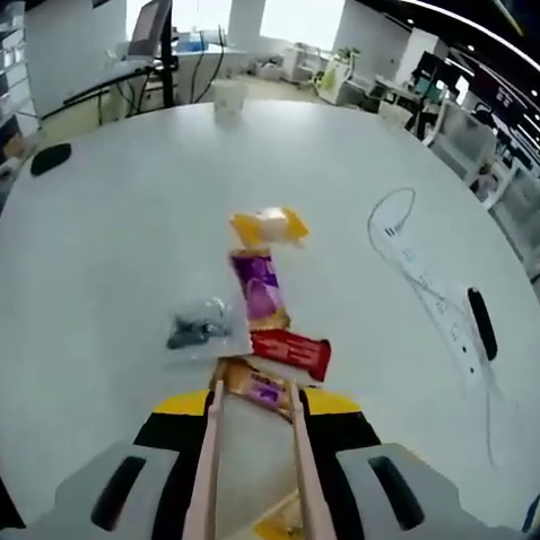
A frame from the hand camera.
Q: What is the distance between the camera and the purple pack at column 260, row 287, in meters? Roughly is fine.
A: 0.21 m
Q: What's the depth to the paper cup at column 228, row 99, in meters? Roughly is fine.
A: 0.37 m
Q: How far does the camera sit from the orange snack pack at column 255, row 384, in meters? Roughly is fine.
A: 0.17 m
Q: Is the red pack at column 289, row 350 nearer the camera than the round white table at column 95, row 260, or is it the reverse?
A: The red pack
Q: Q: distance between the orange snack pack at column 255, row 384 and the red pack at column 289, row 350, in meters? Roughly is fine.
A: 0.04 m
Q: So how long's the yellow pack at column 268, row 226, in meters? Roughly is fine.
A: 0.07 m
